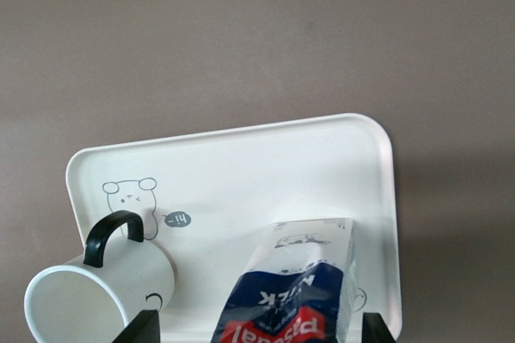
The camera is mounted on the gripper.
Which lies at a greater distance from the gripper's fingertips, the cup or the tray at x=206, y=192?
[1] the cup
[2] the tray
1
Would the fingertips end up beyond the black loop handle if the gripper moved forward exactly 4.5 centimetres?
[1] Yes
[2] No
2
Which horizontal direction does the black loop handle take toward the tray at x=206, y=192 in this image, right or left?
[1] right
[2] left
1
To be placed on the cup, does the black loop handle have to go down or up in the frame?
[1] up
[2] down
2
